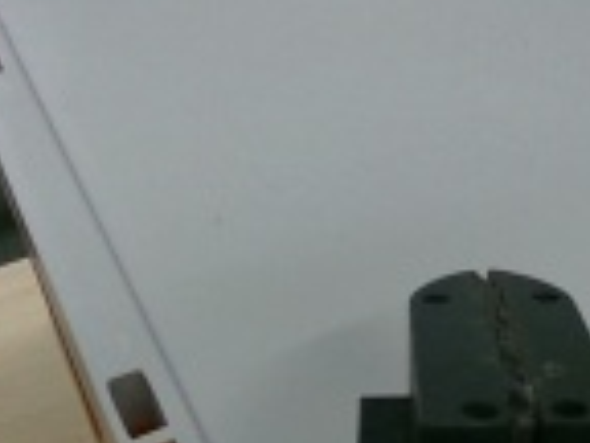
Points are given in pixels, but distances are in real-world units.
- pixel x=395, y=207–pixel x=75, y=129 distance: 0.055m
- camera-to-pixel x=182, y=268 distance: 0.128m
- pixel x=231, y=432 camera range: 0.105m
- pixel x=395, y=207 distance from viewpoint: 0.136m
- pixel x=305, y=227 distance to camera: 0.134m
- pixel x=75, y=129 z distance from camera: 0.153m
